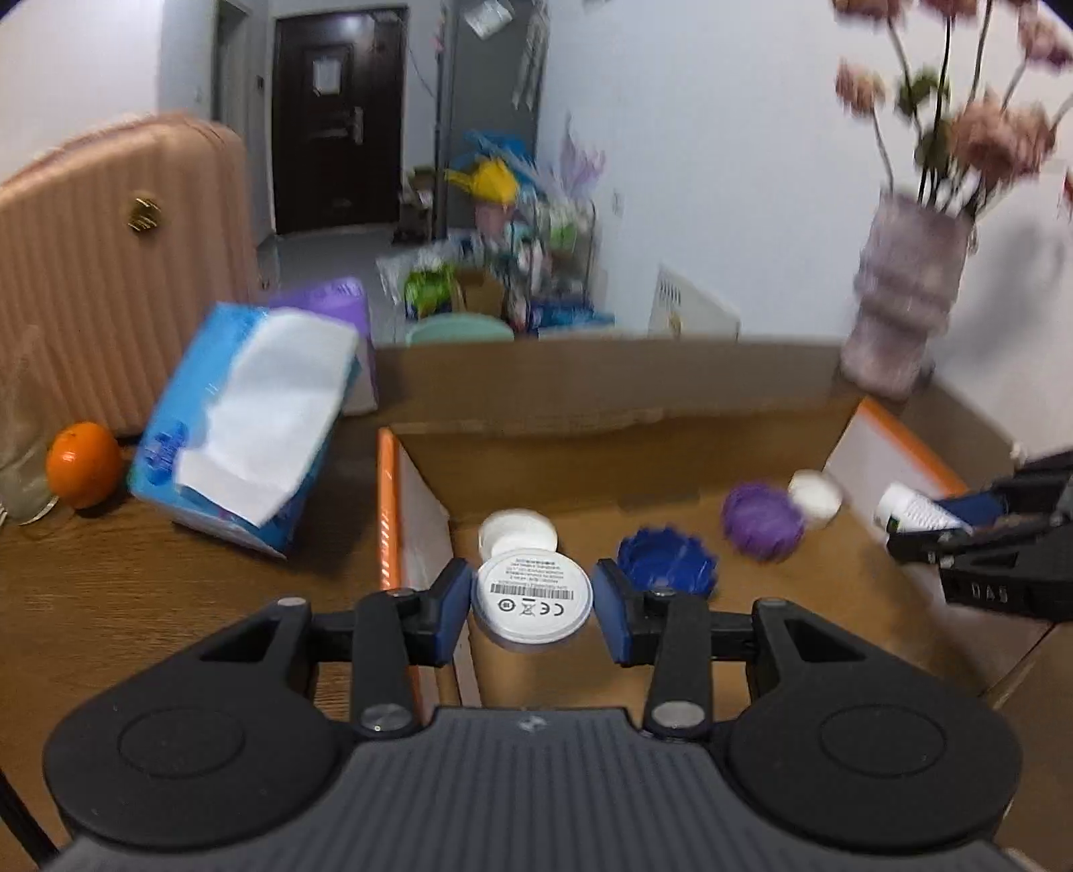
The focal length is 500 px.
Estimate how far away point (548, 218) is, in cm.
177.1
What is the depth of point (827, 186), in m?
0.759
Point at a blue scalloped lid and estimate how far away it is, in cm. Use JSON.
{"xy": [668, 564], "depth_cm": 24.8}
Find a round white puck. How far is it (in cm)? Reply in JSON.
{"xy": [534, 601], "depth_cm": 13.6}
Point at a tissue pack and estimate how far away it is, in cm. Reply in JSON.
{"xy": [249, 423], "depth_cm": 23.5}
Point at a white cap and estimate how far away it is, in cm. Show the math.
Pixel: (517, 527)
Edges: (478, 538), (555, 527)
Apparent size = sqrt((555 - 478)^2 + (538 - 527)^2) = 78 px
Real size ≈ 4.1 cm
Depth = focal length * real size / apparent size = 500 * 4.1 / 78 = 26.3 cm
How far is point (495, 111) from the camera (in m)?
2.331
